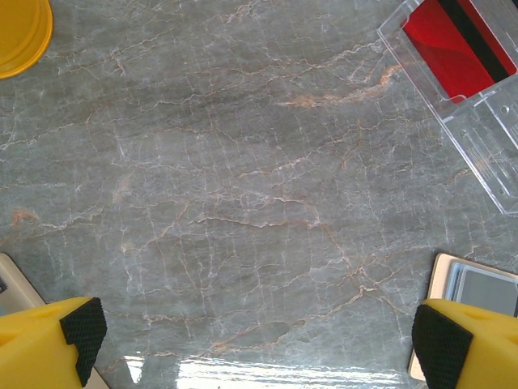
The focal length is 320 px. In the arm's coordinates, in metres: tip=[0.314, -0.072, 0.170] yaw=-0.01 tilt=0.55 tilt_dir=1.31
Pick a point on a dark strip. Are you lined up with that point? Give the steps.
Dark strip: at (468, 30)
Spot straight below the gripper: (231, 256)
Error right in the picture ≈ 0.175 m
Error up in the picture ≈ 0.167 m
Picture right, in the arm's axes = (cos(yaw), sin(yaw)) = (cos(-0.01), sin(-0.01)) = (1.000, -0.010)
Picture up, in the arm's axes = (-sin(yaw), cos(yaw)) = (0.010, 1.000)
Move = error right * picture right + error up * picture up = 0.175 * (1.000, -0.010) + 0.167 * (0.010, 1.000) = (0.177, 0.165) m
Target = tip + move = (0.314, -0.072) + (0.177, 0.165) = (0.491, 0.093) m
Length of the move = sqrt(0.177^2 + 0.165^2) = 0.242 m
Lined up (within 0.02 m)? 0.242 >= 0.02, so no
